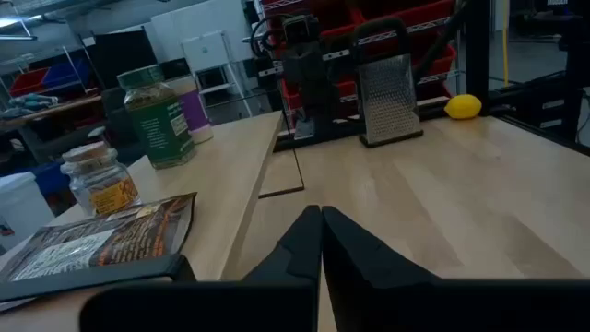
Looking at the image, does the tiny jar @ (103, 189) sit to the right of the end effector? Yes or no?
no
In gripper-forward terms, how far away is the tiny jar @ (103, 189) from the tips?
roughly 117mm
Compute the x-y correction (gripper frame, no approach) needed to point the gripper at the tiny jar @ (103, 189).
left by 163mm and down by 40mm
